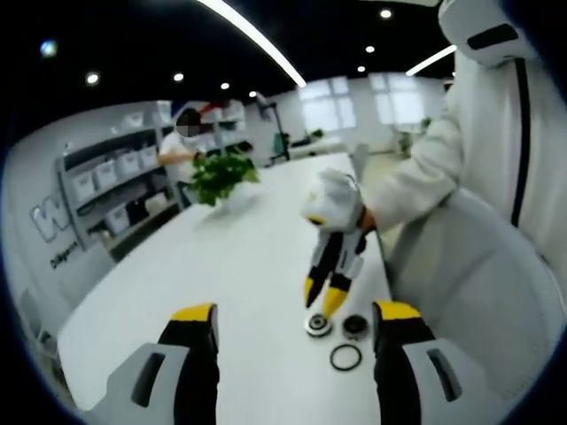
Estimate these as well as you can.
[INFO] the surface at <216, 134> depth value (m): 3.20
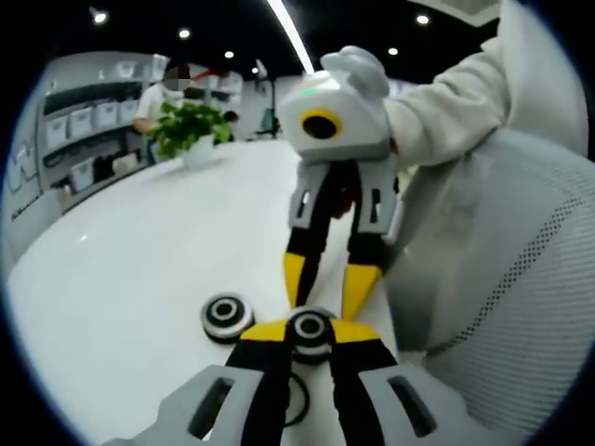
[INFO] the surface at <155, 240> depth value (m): 0.24
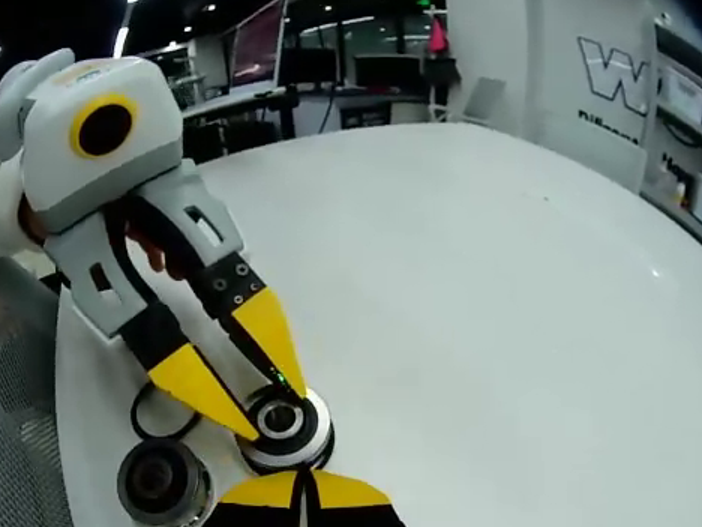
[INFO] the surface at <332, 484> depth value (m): 0.08
